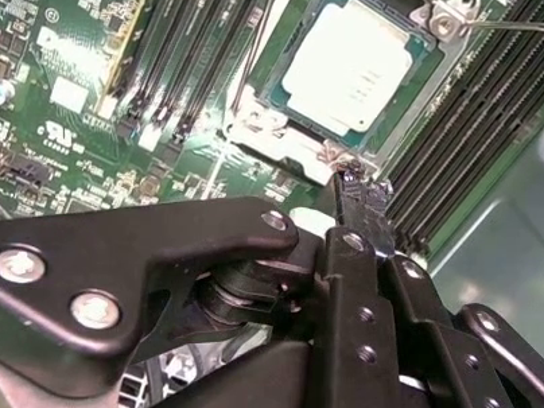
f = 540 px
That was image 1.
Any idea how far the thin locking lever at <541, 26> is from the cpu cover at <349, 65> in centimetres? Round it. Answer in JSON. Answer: {"estimate_cm": 8}
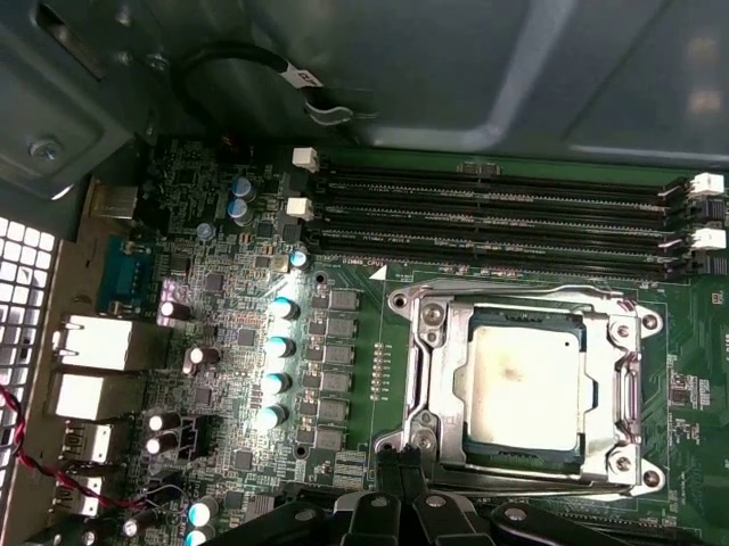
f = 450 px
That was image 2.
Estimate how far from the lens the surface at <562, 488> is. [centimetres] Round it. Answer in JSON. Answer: {"estimate_cm": 16}
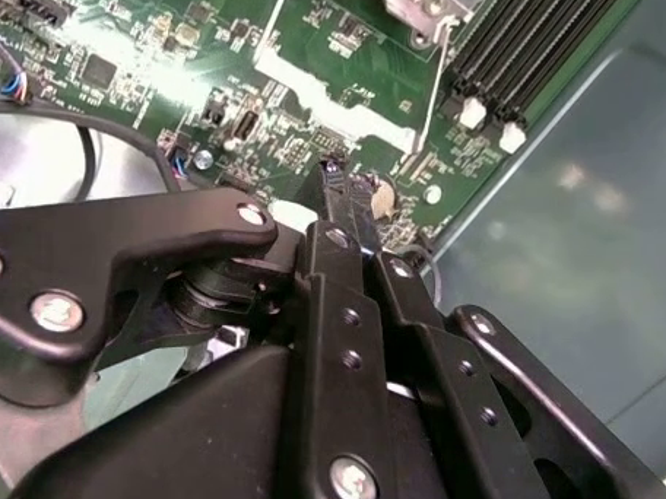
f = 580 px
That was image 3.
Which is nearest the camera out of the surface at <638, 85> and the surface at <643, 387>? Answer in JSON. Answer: {"estimate": "surface at <643, 387>"}
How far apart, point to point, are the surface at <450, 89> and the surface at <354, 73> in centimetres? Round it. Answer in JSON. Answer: {"estimate_cm": 4}
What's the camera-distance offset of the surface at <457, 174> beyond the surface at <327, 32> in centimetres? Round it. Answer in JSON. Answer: {"estimate_cm": 4}
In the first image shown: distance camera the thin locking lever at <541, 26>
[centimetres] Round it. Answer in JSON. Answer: {"estimate_cm": 21}
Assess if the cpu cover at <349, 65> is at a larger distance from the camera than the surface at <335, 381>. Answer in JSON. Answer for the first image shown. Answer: {"estimate": true}
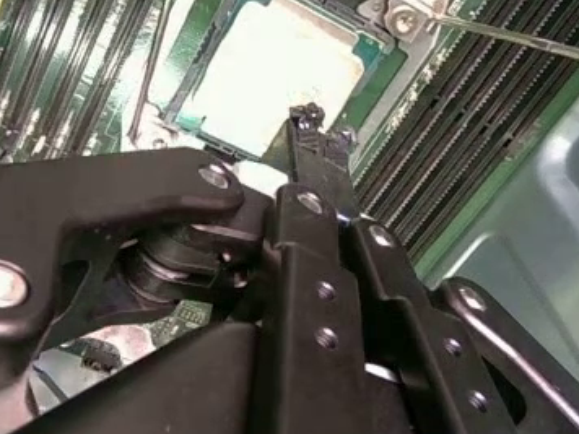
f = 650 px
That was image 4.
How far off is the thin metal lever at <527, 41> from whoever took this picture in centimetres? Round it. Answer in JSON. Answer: {"estimate_cm": 15}
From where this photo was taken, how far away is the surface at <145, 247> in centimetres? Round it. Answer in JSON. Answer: {"estimate_cm": 11}
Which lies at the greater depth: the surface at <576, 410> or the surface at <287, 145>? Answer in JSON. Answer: {"estimate": "surface at <287, 145>"}
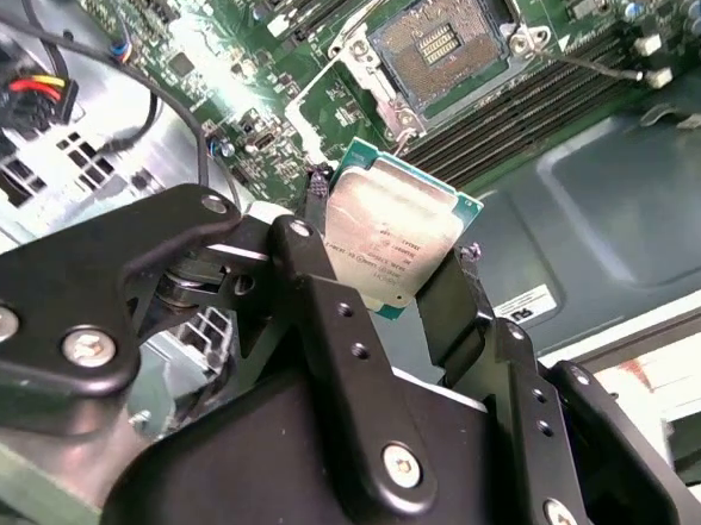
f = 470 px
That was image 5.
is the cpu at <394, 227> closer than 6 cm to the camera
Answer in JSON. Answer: {"estimate": false}
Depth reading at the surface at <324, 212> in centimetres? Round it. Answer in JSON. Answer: {"estimate_cm": 13}
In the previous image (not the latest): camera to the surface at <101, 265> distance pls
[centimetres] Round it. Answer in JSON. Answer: {"estimate_cm": 10}
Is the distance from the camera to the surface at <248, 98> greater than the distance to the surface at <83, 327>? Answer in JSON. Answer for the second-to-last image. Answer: {"estimate": true}
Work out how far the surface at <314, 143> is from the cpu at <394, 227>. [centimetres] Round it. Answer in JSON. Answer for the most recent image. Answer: {"estimate_cm": 15}
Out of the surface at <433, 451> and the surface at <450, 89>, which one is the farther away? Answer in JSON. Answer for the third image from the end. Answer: {"estimate": "surface at <450, 89>"}
